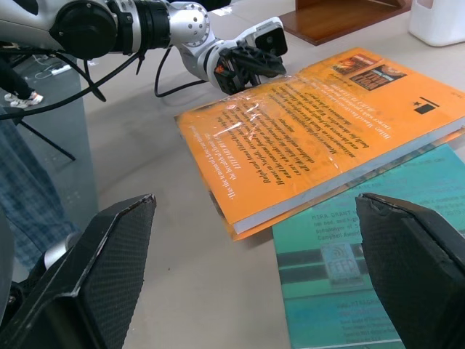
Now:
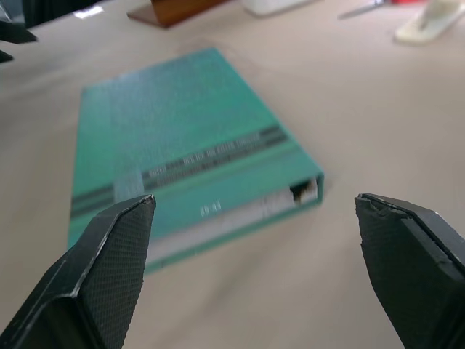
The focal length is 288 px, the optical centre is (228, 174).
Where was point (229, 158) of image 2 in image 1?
hidden
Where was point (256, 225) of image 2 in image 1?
out of view
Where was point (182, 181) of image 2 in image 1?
hidden
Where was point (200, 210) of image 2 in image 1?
hidden
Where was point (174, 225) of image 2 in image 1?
hidden
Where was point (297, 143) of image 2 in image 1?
out of view
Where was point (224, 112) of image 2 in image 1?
[435, 185]
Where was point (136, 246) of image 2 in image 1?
on the gripper
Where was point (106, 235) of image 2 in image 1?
on the gripper
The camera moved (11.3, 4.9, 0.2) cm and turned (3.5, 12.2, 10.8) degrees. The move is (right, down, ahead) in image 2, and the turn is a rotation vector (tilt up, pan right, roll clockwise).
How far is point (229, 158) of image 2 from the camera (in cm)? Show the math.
In image 1: hidden, so can't triangulate
Estimated depth ≈ 20.2 cm
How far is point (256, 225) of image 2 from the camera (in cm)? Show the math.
In image 1: out of view, so can't triangulate
Estimated depth ≈ 18.6 cm
